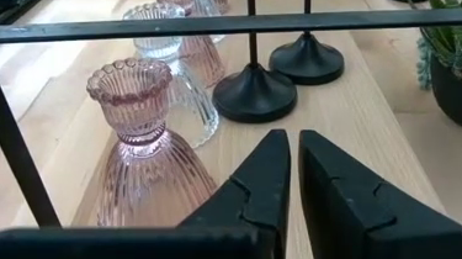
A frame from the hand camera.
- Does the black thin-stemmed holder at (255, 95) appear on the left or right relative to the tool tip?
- Left
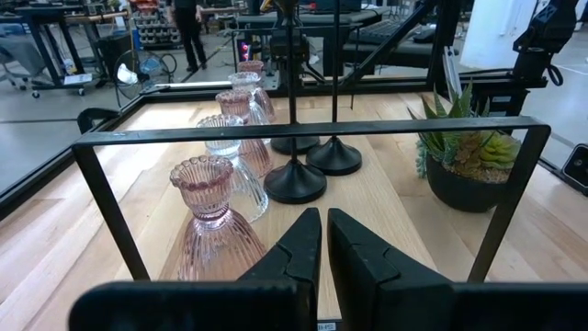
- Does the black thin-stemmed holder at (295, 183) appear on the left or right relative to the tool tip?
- Left
